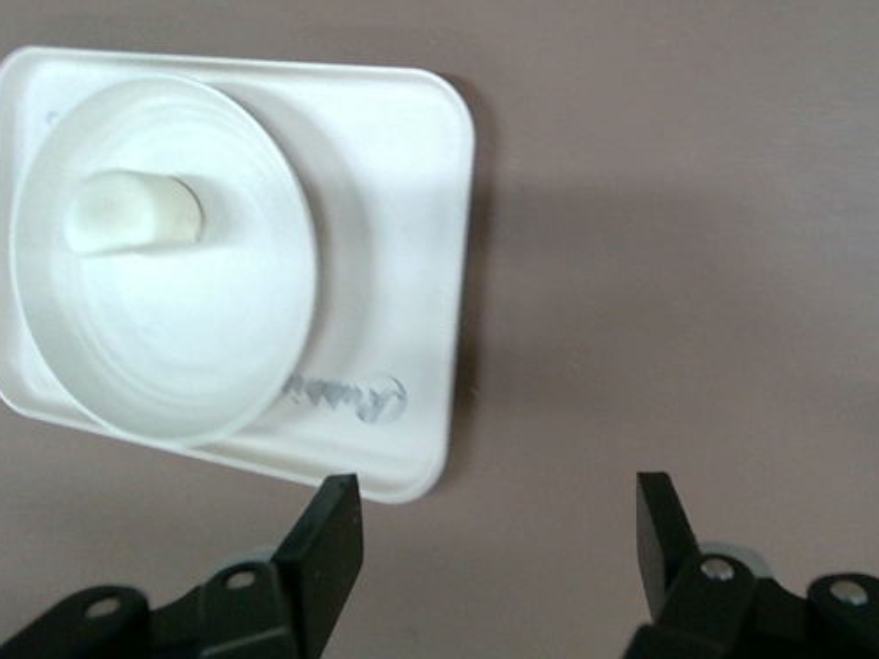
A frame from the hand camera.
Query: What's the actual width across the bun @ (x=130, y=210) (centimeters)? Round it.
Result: 4 cm
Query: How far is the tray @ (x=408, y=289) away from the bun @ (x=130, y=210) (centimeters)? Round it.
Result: 14 cm
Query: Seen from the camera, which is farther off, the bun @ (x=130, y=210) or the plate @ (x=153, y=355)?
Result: the plate
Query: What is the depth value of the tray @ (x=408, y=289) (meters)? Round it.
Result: 0.35 m
